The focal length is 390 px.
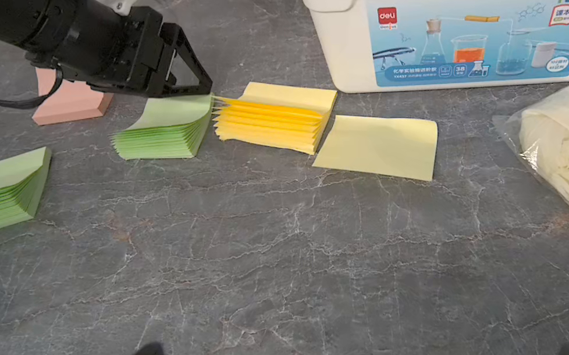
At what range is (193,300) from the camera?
1.093 feet

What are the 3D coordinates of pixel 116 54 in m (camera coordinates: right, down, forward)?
(-0.138, -0.099, 0.360)

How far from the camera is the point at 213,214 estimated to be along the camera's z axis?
0.37m

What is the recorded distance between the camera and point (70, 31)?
0.33m

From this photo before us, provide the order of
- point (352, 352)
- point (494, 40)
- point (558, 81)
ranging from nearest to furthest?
point (352, 352) < point (494, 40) < point (558, 81)

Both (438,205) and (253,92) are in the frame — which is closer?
(438,205)

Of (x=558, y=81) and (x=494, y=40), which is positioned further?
(x=558, y=81)

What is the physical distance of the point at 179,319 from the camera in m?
0.33

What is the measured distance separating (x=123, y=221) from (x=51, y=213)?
85 millimetres

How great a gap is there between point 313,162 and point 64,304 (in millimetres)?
230

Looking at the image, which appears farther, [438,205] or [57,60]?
[57,60]

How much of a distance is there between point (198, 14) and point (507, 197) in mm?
490

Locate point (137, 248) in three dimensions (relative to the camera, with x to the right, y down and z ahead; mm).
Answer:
(-123, 56, 379)

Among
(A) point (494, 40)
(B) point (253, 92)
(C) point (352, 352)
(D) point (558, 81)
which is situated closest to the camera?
(C) point (352, 352)

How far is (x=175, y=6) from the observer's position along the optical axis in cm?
62.7

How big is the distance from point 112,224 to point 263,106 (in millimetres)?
172

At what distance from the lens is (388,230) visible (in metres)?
0.31

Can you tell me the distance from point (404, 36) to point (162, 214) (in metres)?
0.27

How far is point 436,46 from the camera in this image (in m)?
0.32

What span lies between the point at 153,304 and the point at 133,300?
19 mm

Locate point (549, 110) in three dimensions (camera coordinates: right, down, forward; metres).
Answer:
(0.224, -0.053, 0.294)

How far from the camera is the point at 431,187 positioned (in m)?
0.32

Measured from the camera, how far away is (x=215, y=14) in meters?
0.58
